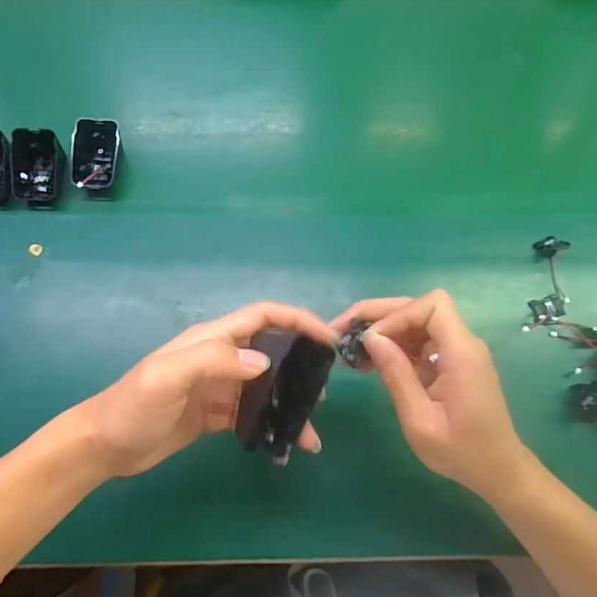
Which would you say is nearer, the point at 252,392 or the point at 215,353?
the point at 215,353

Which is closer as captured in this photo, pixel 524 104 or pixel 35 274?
pixel 35 274

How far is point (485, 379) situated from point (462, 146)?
2.431 feet

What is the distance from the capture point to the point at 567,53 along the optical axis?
0.731 m

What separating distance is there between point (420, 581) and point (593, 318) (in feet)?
0.996

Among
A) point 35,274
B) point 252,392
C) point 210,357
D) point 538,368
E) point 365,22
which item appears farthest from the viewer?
point 365,22

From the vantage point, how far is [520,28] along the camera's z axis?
714 millimetres

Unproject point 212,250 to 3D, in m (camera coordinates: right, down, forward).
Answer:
(-0.086, -0.048, 0.406)

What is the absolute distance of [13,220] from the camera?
390 mm

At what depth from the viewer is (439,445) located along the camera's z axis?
23.8 cm

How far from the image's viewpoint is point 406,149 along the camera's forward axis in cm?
86.6

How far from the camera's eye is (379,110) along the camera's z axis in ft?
2.704

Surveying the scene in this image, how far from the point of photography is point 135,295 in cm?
37.8

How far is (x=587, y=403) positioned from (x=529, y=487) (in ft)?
0.507

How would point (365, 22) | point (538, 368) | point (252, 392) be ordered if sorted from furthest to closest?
1. point (365, 22)
2. point (538, 368)
3. point (252, 392)

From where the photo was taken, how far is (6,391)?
1.099 feet

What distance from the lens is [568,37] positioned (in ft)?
2.337

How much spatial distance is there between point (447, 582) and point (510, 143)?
77.0 centimetres

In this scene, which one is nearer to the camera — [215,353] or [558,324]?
[215,353]

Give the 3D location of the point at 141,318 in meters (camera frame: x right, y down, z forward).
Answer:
(-0.144, 0.017, 0.369)

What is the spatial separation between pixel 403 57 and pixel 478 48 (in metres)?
0.126

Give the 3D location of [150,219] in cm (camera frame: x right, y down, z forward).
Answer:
(-15.3, -8.2, 41.5)

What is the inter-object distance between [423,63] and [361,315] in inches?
27.56
